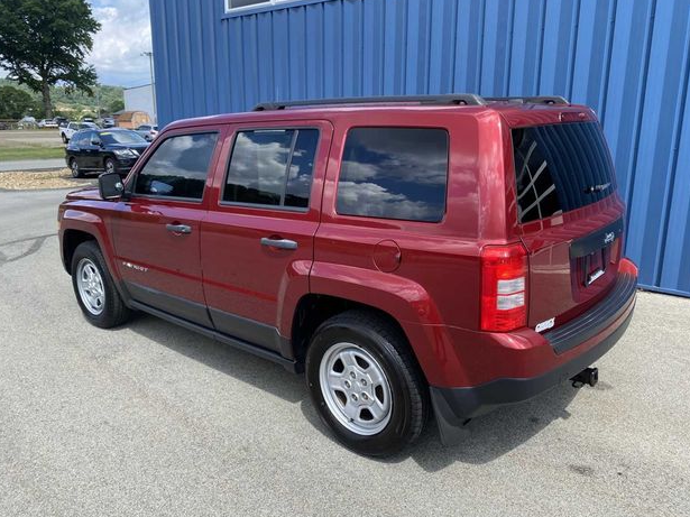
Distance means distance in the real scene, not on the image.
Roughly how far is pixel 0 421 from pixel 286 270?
2.02 m

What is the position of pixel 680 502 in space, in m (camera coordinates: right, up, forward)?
(1.59, -1.16, 2.67)

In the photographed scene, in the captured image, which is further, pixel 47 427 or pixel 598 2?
pixel 598 2

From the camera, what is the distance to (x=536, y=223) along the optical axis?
2.58 m

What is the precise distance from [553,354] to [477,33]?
4885 mm

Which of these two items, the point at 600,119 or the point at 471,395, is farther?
the point at 600,119

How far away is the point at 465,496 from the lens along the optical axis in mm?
2725

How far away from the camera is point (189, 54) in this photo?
32.9 feet

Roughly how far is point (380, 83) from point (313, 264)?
5.04 metres

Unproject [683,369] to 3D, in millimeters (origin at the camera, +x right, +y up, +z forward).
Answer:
(2460, -806, 4075)

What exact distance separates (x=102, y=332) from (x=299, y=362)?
2408mm

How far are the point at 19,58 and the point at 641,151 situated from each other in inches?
3239

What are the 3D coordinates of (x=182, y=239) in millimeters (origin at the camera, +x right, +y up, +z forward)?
(-1118, 131, 3862)

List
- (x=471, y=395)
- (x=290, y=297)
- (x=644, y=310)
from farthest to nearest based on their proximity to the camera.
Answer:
(x=644, y=310) > (x=290, y=297) > (x=471, y=395)

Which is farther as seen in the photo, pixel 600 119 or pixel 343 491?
pixel 600 119

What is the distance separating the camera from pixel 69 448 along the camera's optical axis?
10.3 feet

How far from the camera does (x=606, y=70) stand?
563 centimetres

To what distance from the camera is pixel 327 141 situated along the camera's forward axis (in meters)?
3.06

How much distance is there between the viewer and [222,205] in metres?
3.60

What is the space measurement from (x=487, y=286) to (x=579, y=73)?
4.33 meters

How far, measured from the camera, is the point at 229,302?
11.9 feet

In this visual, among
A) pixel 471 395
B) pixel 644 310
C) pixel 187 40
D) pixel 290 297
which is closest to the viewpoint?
pixel 471 395

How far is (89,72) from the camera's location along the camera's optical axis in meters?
75.9
